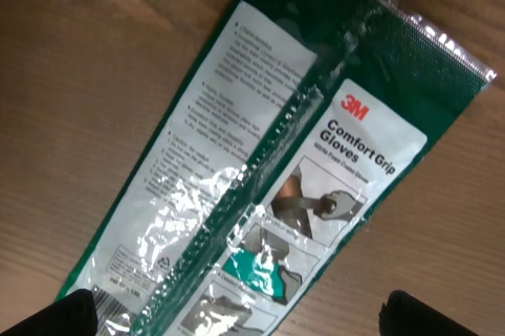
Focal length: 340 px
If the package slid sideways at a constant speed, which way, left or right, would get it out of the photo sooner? right
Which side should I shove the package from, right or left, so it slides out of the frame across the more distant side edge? right
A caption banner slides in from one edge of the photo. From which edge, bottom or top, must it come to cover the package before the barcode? top
